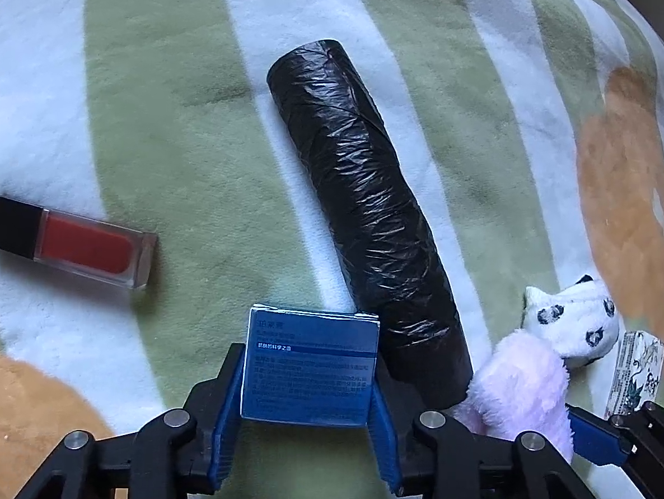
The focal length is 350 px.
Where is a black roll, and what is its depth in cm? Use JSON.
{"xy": [387, 252], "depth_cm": 11.3}
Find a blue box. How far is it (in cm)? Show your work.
Location: (309, 365)
Endpoints: (244, 361), (373, 373)
Apparent size = √((373 - 244)² + (373 - 361)²) = 130 px
Real size ≈ 3.9 cm
Distance from the camera = focal length × real size / apparent size = 350 × 3.9 / 130 = 10.5 cm
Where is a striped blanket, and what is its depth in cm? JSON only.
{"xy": [82, 69], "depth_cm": 10.9}
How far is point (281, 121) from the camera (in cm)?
12.9
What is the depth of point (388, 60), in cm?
13.5
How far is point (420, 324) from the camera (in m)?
0.11
